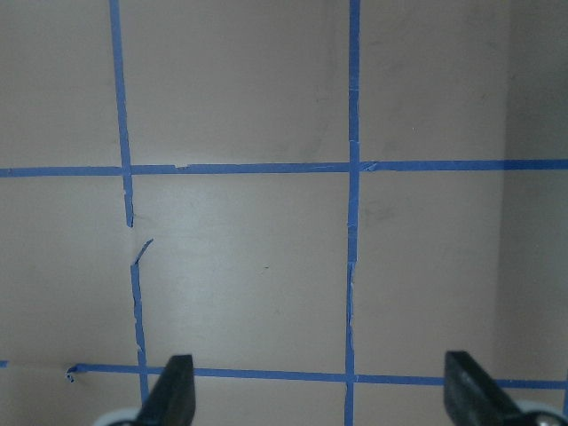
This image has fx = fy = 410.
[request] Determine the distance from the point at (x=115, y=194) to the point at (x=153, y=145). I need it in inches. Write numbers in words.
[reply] three inches
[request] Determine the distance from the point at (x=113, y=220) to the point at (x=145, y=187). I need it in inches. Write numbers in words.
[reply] two inches
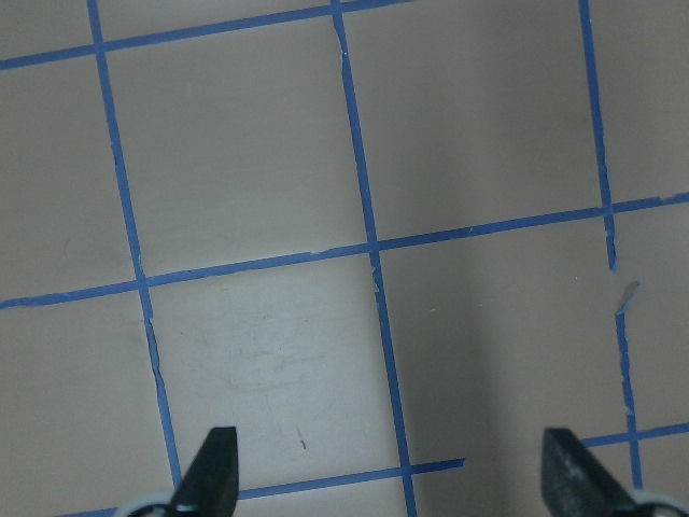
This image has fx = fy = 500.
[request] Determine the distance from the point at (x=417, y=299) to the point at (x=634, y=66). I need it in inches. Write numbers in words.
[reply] thirteen inches
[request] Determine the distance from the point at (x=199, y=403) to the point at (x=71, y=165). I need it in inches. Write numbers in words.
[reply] eleven inches
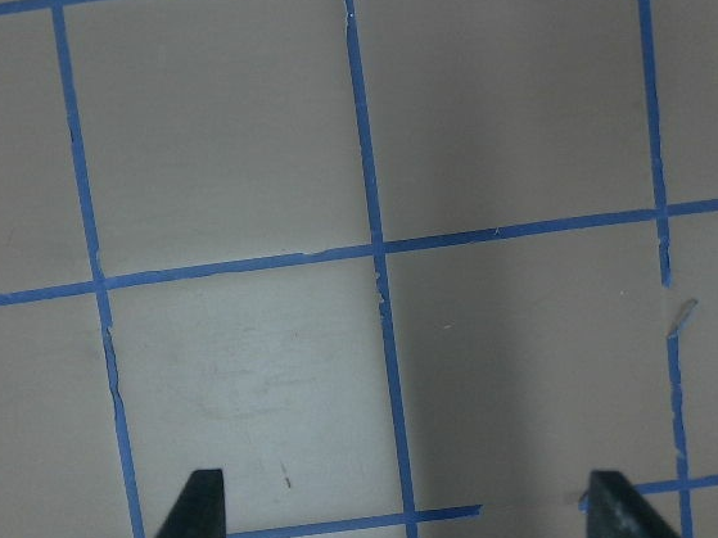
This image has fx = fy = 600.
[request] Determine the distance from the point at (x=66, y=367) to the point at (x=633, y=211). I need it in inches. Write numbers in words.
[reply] twenty inches
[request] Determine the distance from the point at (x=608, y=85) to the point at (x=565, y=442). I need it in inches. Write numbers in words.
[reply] twelve inches
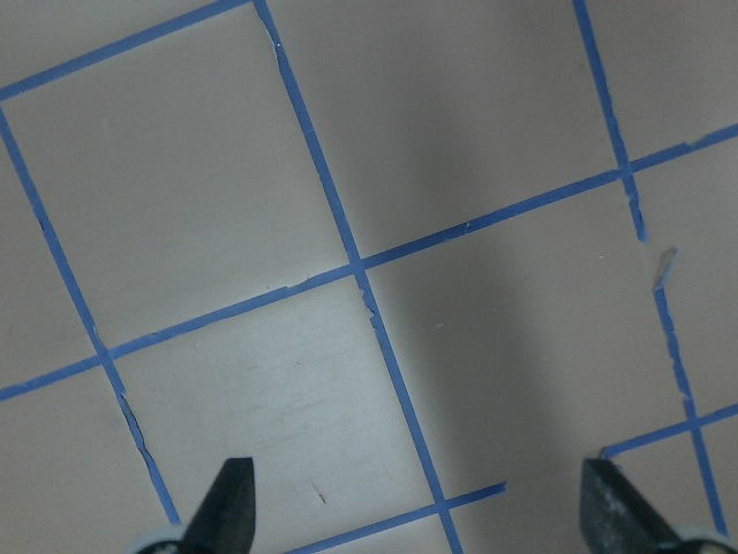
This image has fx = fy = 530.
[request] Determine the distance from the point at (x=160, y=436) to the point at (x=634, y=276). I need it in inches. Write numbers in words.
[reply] eighteen inches
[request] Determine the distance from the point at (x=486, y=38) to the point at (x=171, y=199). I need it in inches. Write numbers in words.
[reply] twelve inches
